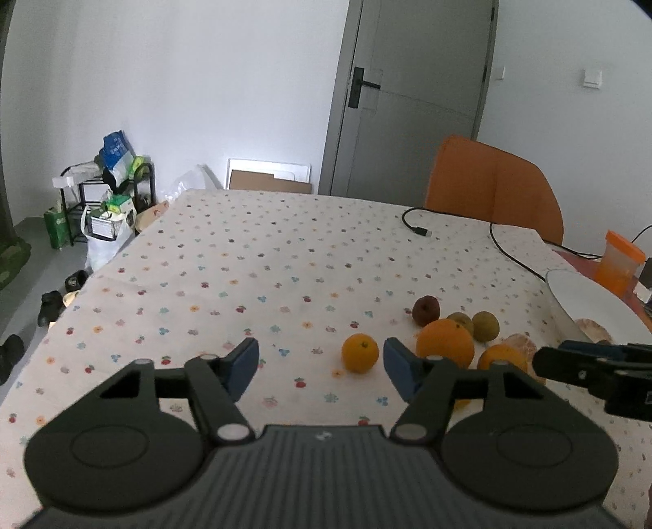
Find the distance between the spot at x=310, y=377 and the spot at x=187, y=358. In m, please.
Approximately 0.082 m
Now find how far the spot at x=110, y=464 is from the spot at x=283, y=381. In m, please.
Approximately 0.145 m
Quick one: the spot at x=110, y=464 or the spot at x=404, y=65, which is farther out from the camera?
The spot at x=404, y=65
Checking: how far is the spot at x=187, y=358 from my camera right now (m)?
Approximately 0.180 m
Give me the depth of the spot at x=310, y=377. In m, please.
Approximately 0.187 m
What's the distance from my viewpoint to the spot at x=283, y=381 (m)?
Approximately 0.180 m
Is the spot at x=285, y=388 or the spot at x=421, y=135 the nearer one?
The spot at x=285, y=388
